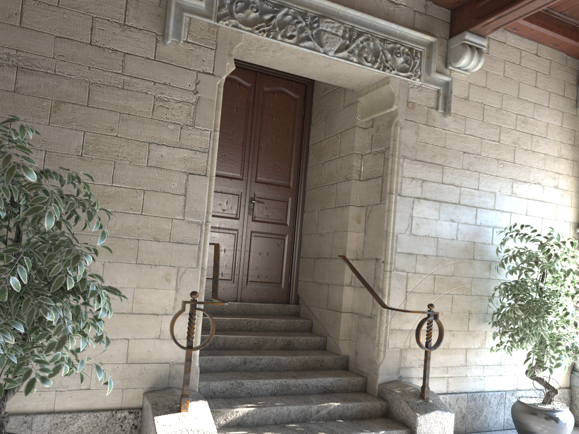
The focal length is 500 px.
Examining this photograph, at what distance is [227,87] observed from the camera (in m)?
4.25

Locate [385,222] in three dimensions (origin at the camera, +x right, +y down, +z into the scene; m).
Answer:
(0.68, -0.13, 3.55)

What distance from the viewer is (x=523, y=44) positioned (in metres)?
4.09

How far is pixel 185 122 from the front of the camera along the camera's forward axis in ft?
9.47

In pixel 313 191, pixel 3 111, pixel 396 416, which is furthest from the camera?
pixel 313 191

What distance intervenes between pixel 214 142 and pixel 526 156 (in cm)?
264

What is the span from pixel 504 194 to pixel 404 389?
178 centimetres

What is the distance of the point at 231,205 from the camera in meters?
4.26

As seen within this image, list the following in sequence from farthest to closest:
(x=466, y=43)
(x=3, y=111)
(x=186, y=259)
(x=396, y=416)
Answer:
1. (x=466, y=43)
2. (x=396, y=416)
3. (x=186, y=259)
4. (x=3, y=111)

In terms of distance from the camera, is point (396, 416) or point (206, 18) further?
point (396, 416)

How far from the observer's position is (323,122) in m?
4.35

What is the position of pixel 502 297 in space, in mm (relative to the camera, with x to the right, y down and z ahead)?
(1692, 454, 3971)

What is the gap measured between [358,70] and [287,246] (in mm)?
1663

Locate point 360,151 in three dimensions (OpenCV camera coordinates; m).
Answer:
(0.55, -0.68, 3.87)

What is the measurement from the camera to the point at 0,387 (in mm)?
1729

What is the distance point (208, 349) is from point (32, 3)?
236 centimetres

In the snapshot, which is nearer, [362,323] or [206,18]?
[206,18]

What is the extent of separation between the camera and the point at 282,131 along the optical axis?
447 centimetres

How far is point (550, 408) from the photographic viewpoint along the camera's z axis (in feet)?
11.3

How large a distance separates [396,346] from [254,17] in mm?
2364

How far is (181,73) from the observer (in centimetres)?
288

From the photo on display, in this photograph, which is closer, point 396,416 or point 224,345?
point 396,416

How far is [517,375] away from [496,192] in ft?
4.87
